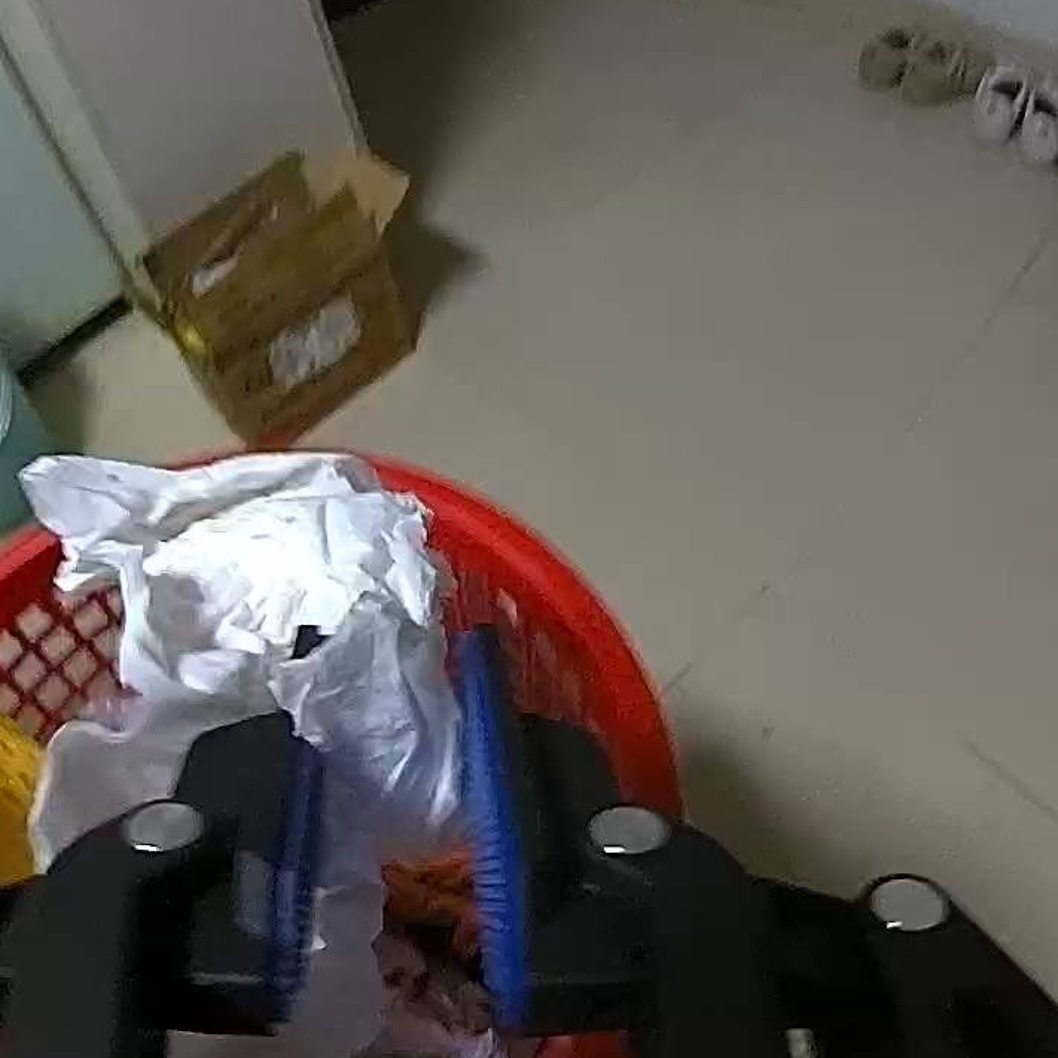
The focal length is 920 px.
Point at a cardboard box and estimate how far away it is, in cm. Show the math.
Position in the image: (276, 299)
Endpoints: (190, 365), (390, 225)
Size in the image = sqrt((390 - 190)**2 + (365 - 225)**2) = 244 px
Actual size ~ 29.7 cm
Distance from the camera = focal length * actual size / size in the image = 920 * 29.7 / 244 = 112.0 cm
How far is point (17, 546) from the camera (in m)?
0.240
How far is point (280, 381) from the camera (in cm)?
111.9
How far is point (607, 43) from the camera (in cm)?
167.1
